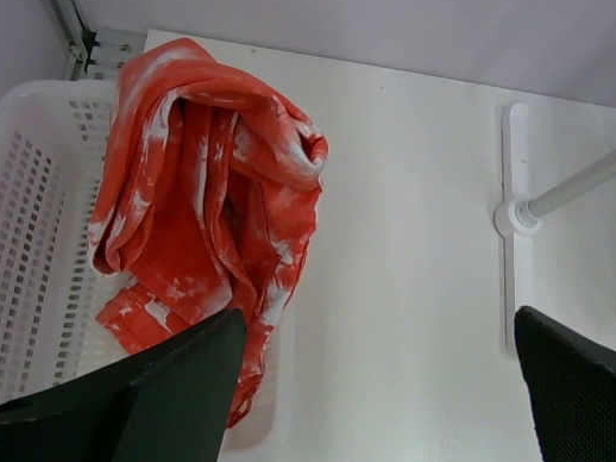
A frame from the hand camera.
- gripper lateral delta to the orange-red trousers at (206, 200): left by 5.4 inches
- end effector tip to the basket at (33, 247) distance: 17.1 inches
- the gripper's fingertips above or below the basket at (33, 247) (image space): below
